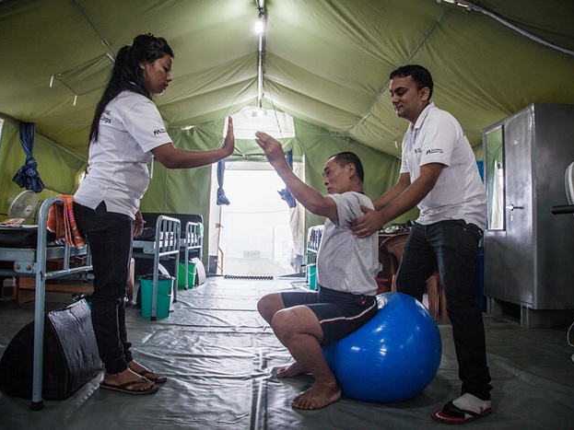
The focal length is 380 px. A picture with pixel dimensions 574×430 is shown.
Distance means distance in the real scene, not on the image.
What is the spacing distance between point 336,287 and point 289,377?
651 millimetres

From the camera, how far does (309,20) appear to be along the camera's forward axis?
4127 mm

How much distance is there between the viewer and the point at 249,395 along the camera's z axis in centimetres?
181

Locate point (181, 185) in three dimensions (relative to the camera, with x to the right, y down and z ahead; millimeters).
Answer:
(-2152, -600, 7808)

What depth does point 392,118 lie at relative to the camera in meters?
5.54

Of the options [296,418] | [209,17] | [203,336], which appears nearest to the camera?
[296,418]

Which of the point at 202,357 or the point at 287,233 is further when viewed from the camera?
the point at 287,233

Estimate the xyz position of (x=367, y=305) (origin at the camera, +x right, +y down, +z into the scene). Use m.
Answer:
(0.36, 0.41, 1.73)

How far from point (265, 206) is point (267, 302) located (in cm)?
634

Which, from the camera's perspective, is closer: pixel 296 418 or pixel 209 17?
pixel 296 418

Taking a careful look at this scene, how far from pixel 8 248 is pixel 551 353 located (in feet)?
10.9

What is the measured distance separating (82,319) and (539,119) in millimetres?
3905

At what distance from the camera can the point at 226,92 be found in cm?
672

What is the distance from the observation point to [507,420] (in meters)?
1.59

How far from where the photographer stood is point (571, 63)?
9.63ft

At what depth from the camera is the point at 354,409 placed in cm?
165

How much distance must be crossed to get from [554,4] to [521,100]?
1270 mm

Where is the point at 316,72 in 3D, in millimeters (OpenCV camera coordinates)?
(405, -1953, 5231)

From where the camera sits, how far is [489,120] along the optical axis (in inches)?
167

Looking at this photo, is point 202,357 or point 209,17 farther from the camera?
point 209,17

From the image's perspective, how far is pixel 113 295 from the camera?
5.62 feet

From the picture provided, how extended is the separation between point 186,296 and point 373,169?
15.7ft

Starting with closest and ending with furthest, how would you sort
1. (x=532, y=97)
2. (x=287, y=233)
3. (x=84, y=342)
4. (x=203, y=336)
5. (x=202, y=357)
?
(x=84, y=342) → (x=202, y=357) → (x=203, y=336) → (x=532, y=97) → (x=287, y=233)
